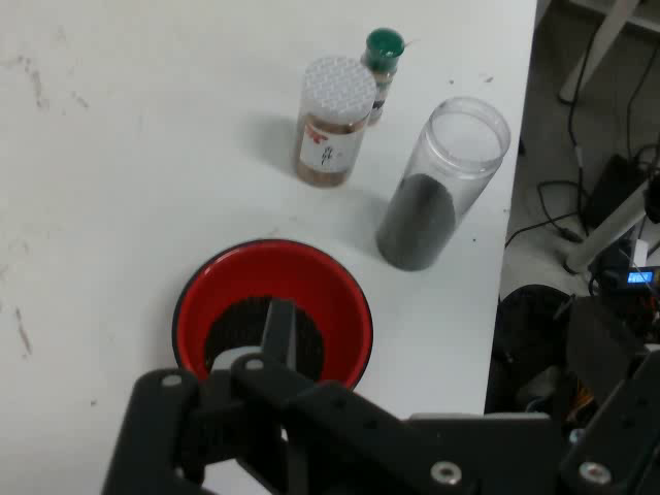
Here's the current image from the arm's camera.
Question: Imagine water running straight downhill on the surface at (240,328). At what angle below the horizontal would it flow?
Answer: 1 degree

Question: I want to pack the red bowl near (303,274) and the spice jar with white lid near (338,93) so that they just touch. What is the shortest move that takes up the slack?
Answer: 10 cm

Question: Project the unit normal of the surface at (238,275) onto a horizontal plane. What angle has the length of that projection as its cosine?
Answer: 19 degrees

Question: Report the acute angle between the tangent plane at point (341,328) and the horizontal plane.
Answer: 66 degrees

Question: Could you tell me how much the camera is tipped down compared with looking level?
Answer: 61 degrees

